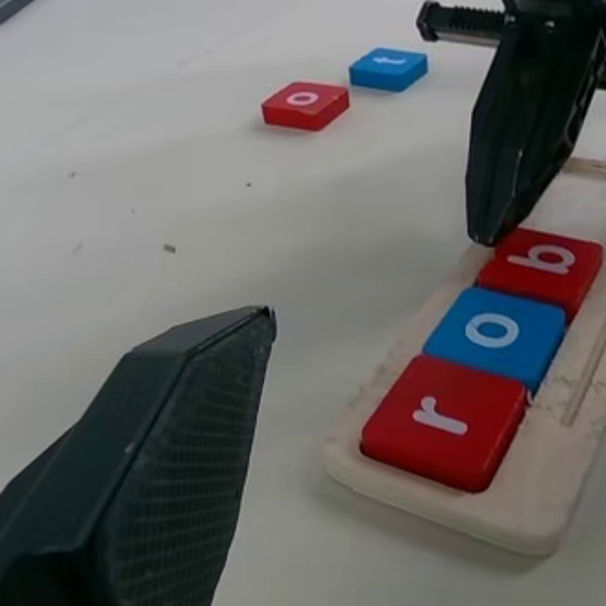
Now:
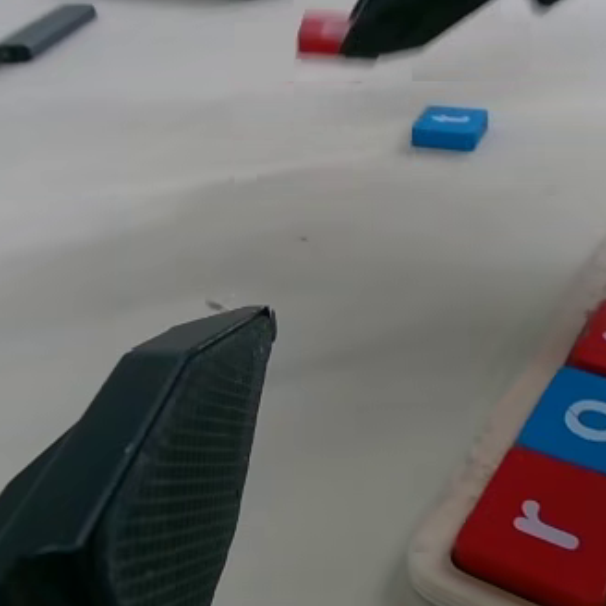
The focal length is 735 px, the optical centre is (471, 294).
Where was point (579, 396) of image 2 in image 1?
[480, 310]
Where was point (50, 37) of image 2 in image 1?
[15, 2]
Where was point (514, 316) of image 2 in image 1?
[434, 246]
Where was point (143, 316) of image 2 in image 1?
[98, 257]
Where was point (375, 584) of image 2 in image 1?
[292, 470]
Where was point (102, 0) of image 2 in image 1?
out of view
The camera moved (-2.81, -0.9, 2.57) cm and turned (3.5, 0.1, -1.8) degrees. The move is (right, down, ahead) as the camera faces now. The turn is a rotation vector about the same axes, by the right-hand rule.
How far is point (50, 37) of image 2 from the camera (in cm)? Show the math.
Same point in image 1: (15, 2)
Lens distortion: too large to triangulate
Depth by eye ~ 48.5 cm
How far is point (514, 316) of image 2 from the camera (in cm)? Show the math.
Same point in image 1: (434, 246)
Lens distortion: small
With the camera's turn undone = (434, 246) rotated by (-3.5, -0.1, 1.8) degrees = (434, 290)
Shift in x = 434 - 514 = -80 px
Pixels from centre = 434 - 471 = -37 px
Depth = (focal length * move right - pixels from centre * move ahead) / shift = (735 * (-2.81) - (-37) * 2.57) / (-80) = (-2065.35 - (-95.09)) / (-80) = -1970.26 / (-80) = 24.6 cm
